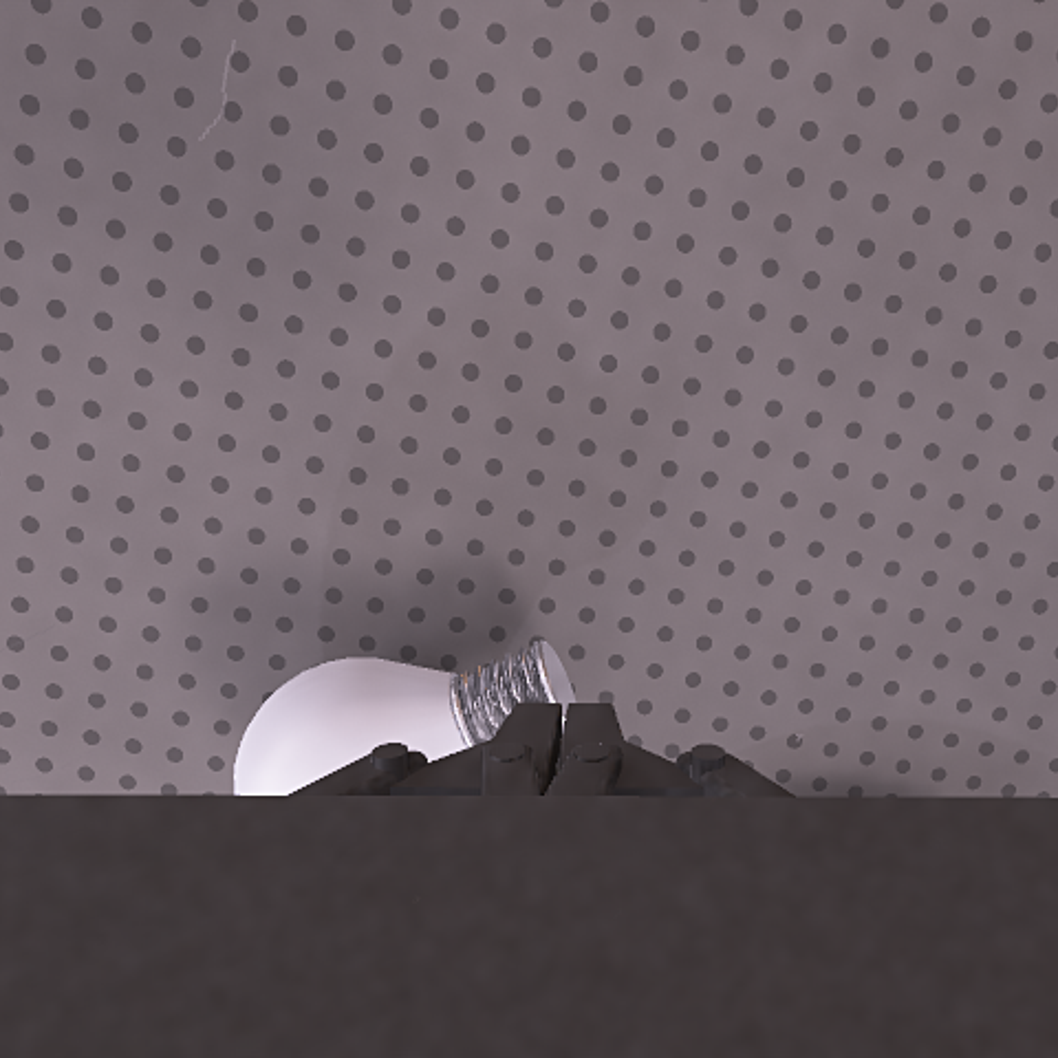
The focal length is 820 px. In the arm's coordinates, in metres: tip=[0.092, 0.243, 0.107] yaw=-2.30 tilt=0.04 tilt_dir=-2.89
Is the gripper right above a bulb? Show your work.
Bulb: pixel (386, 708)
Spot straight below the gripper: (583, 573)
Offset right in the image ≈ -0.047 m
Offset up in the image ≈ -0.022 m
Image right, in the arm's axes = (cos(yaw), sin(yaw)) = (cos(-2.30), sin(-2.30)) = (-0.666, -0.746)
Image up, in the arm's axes = (-sin(yaw), cos(yaw)) = (0.746, -0.666)
Move = offset right × image right + offset up × image up = -0.047 × (-0.666, -0.746) + (-0.022) × (0.746, -0.666) = (0.015, 0.050) m
New position = tip + move = (0.092, 0.243) + (0.015, 0.050) = (0.107, 0.293) m
Distance to move = √(0.015² + 0.050²) = 0.052 m
Lined up (within 0.02 m)? 0.052 ≥ 0.02, so no
